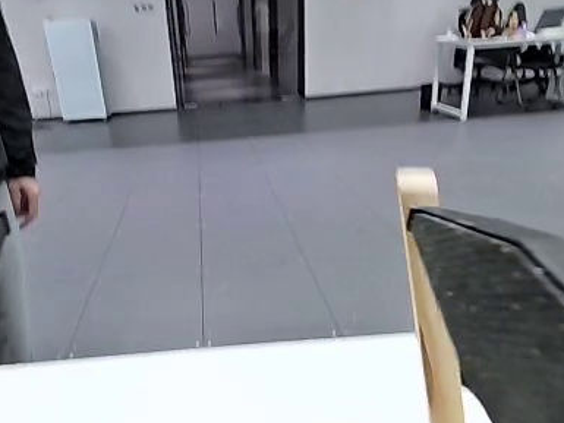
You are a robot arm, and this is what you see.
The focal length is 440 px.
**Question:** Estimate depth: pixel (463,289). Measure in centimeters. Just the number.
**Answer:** 8.3

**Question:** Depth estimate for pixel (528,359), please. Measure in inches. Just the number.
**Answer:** 2.6

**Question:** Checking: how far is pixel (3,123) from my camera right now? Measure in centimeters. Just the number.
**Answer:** 78.2

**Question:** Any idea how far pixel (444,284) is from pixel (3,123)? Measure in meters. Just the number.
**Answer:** 0.902

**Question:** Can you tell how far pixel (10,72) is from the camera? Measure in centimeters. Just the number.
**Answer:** 78.5

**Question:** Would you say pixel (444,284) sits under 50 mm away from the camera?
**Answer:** No.

